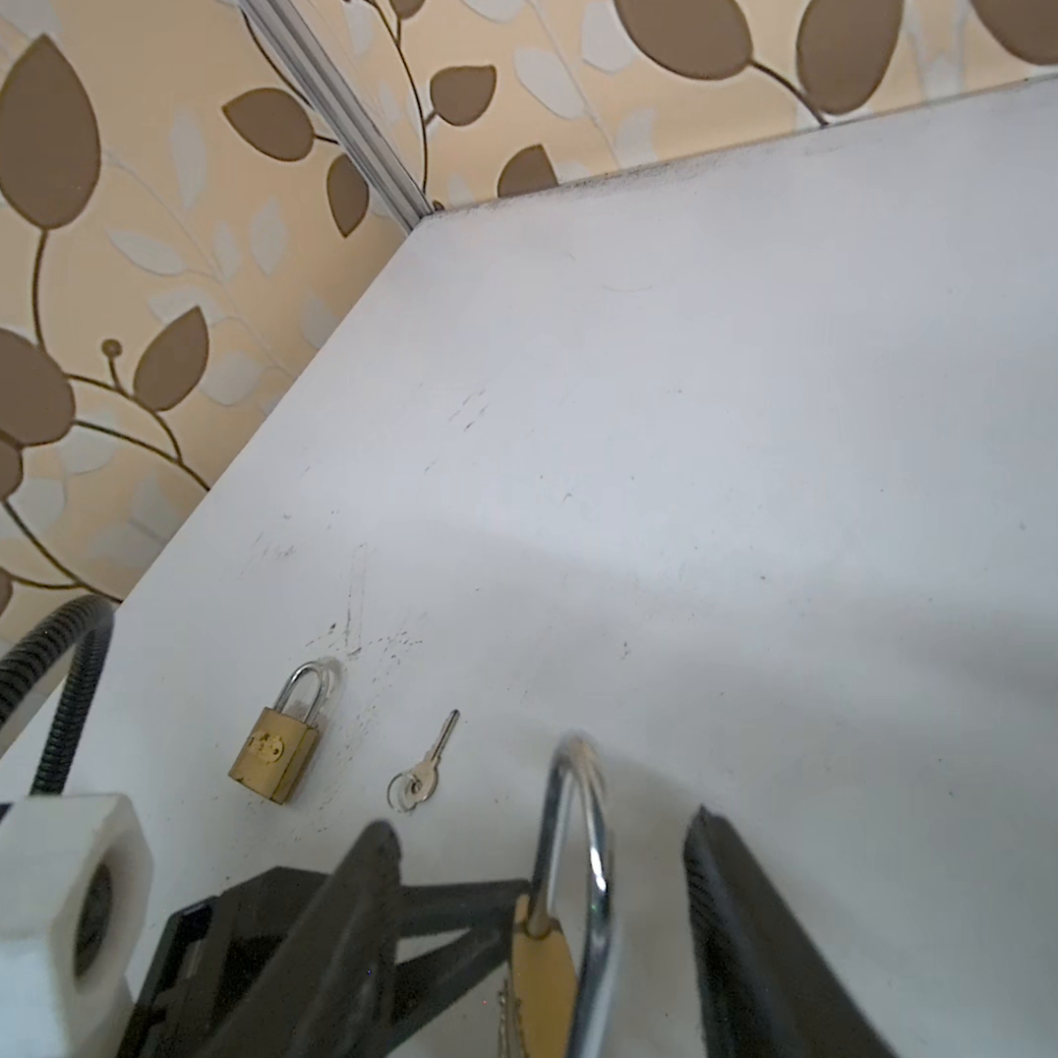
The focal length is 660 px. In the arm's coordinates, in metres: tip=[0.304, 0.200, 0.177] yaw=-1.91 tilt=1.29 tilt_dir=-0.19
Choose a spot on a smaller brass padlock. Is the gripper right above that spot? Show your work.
Smaller brass padlock: pixel (267, 768)
Spot straight below the gripper: (806, 1024)
Gap right in the picture ≈ -0.257 m
Gap up in the picture ≈ 0.124 m
Picture right, in the arm's axes = (cos(yaw), sin(yaw)) = (cos(-1.91), sin(-1.91)) = (-0.333, -0.943)
Picture up, in the arm's axes = (-sin(yaw), cos(yaw)) = (0.943, -0.333)
Move = gap right · picture right + gap up · picture up = -0.257 · (-0.333, -0.943) + 0.124 · (0.943, -0.333) = (0.203, 0.201) m
New position = tip + move = (0.304, 0.200) + (0.203, 0.201) = (0.507, 0.401) m
Distance to move = √(0.203² + 0.201²) = 0.286 m
Lined up (within 0.02 m)? 0.286 ≥ 0.02, so no
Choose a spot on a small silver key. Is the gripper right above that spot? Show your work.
Small silver key: pixel (412, 784)
Spot straight below the gripper: (806, 1024)
Gap right in the picture ≈ -0.163 m
Gap up in the picture ≈ 0.101 m
Picture right, in the arm's axes = (cos(yaw), sin(yaw)) = (cos(-1.91), sin(-1.91)) = (-0.333, -0.943)
Picture up, in the arm's axes = (-sin(yaw), cos(yaw)) = (0.943, -0.333)
Move = gap right · picture right + gap up · picture up = -0.163 · (-0.333, -0.943) + 0.101 · (0.943, -0.333) = (0.150, 0.120) m
New position = tip + move = (0.304, 0.200) + (0.150, 0.120) = (0.454, 0.320) m
Distance to move = √(0.150² + 0.120²) = 0.192 m
Lined up (within 0.02 m)? 0.192 ≥ 0.02, so no
